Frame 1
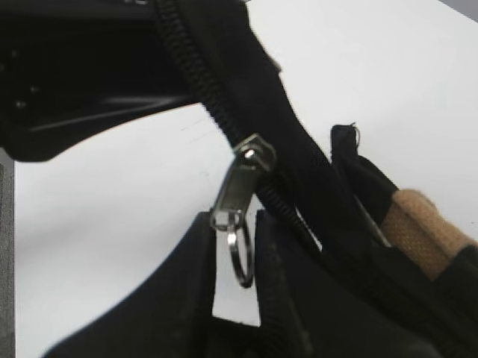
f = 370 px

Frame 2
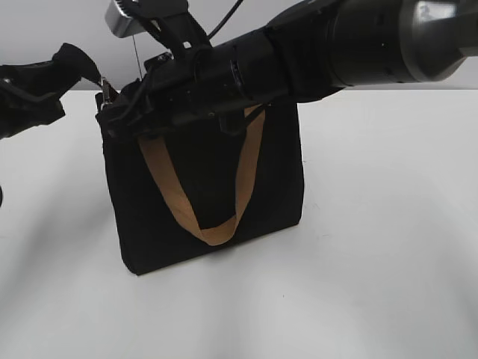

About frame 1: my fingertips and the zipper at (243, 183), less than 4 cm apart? Yes.
